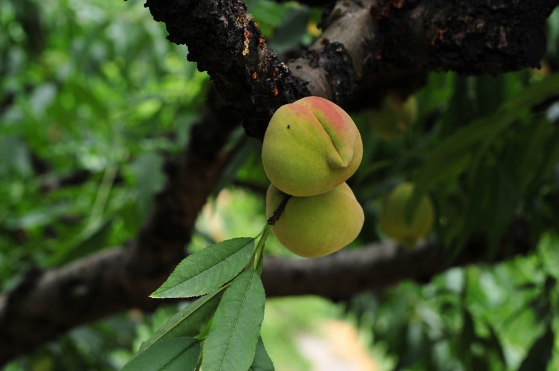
For the green peach at [311, 147], is its width over 3 cm?
[1] Yes
[2] No

[1]

How much is the distance from the green peach at [311, 147] to the green leaf at [207, 269]?
[1] 42 cm
[2] 10 cm
[3] 20 cm
[4] 88 cm

[2]

